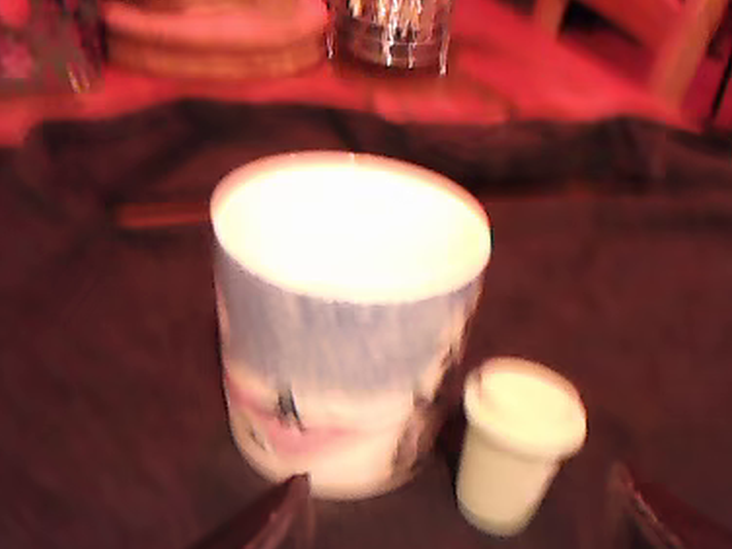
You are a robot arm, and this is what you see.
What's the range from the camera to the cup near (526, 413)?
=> around 251 mm
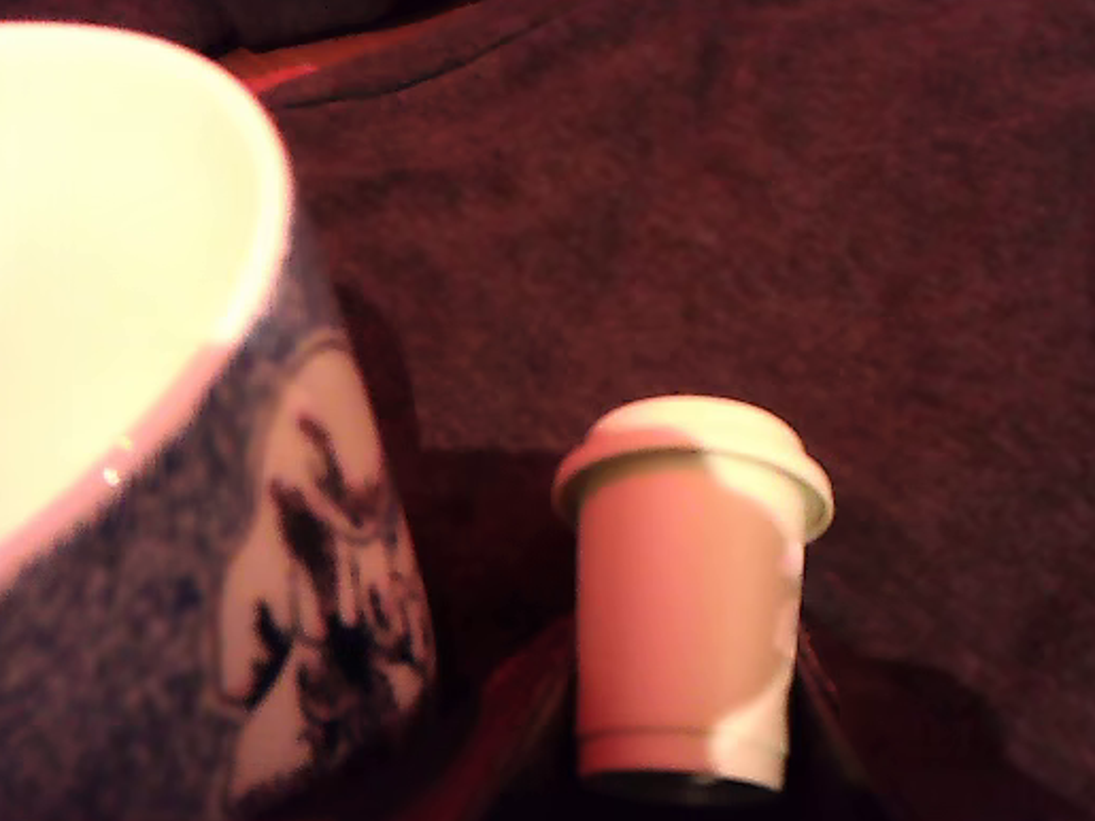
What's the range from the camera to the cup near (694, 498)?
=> around 107 mm
